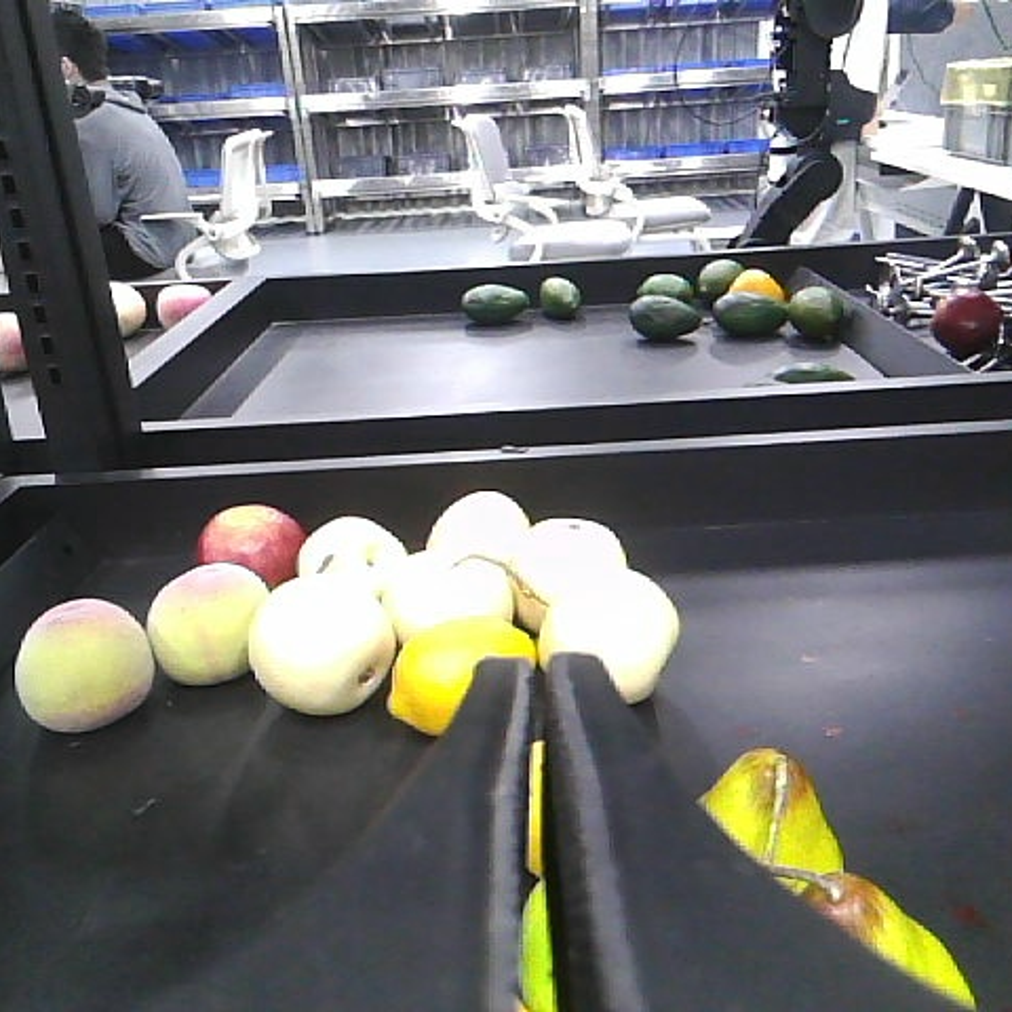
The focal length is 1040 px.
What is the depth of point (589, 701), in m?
0.104
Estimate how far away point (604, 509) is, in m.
0.847
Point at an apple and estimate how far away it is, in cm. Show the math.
Location: (321, 637)
Edge pixels: (276, 701), (362, 591)
Apparent span = √((362 − 276)² + (701 − 591)²) = 140 px
True span ≈ 8.0 cm
Distance from the camera = focal length × true span ÷ apparent span = 1040 × 8.0 ÷ 140 = 59.4 cm
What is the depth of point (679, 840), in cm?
8.0
